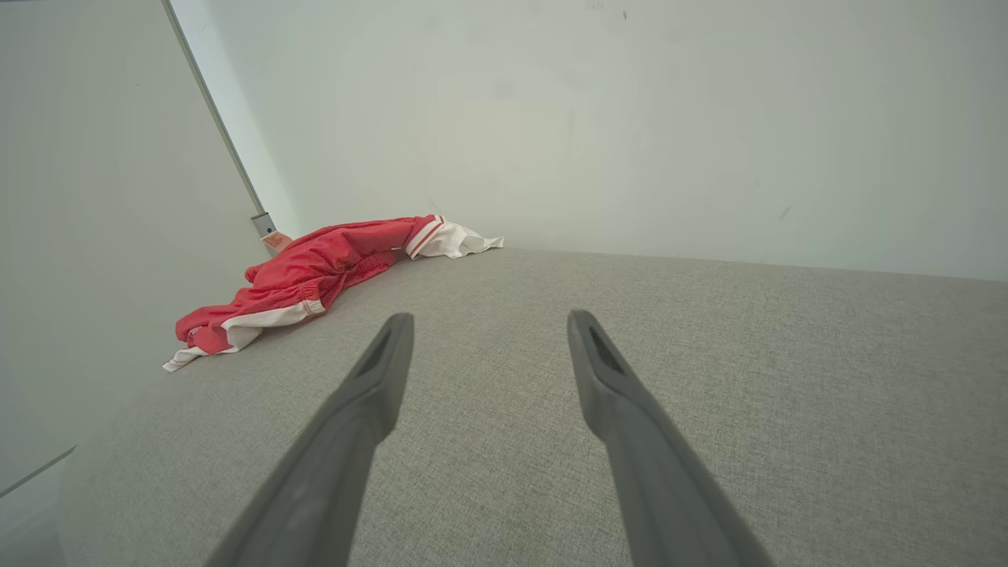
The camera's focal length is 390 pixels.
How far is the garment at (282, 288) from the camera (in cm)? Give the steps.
True size ≈ 36.3 cm
Edges: (176, 331), (448, 222)
Apparent size = √((448 - 176)² + (331 - 222)²) = 293 px
Distance from the camera = focal length × true size / apparent size = 390 × 36.3 / 293 = 48.3 cm
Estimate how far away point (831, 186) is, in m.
0.43
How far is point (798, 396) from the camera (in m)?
0.21
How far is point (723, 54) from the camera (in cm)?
42.9
